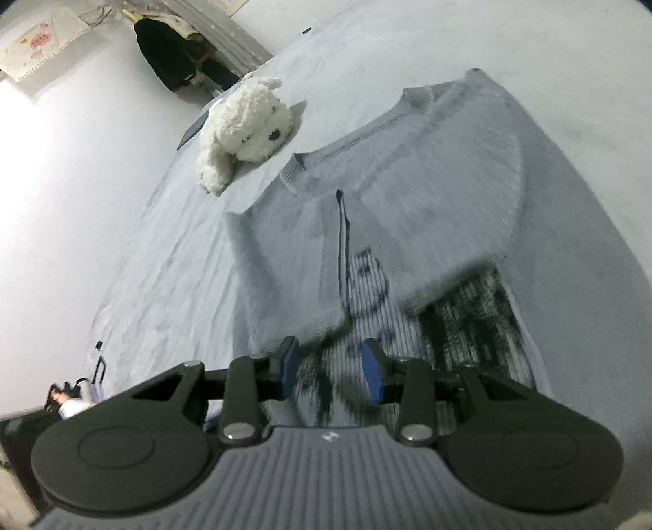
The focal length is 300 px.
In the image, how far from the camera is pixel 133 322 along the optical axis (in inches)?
21.30

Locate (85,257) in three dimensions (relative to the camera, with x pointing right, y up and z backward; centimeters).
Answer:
(-130.6, 7.0, -124.4)

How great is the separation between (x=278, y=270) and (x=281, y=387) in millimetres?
203

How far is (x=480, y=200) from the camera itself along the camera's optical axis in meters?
0.182

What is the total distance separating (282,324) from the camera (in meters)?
0.230

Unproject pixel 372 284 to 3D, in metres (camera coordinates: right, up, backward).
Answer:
(0.030, -0.010, -0.205)

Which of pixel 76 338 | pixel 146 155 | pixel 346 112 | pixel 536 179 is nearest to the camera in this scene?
pixel 536 179

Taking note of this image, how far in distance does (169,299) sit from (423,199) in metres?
0.416

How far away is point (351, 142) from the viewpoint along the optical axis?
0.314 metres

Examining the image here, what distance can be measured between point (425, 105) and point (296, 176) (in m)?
0.168

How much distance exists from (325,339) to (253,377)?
131mm

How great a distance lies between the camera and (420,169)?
230 mm

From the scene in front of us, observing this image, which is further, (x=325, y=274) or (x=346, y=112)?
(x=346, y=112)

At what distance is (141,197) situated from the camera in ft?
5.145

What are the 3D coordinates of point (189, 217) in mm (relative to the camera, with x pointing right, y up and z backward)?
(-289, 109, -579)

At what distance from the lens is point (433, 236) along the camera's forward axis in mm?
193

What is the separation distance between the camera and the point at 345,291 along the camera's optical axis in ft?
0.713

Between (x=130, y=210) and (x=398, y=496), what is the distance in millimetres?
1925

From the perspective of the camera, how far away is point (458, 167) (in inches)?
8.07

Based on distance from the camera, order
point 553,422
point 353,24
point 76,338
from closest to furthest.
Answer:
point 553,422 < point 353,24 < point 76,338

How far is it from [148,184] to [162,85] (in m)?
0.871

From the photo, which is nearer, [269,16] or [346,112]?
[346,112]

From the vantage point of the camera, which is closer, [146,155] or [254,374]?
[254,374]
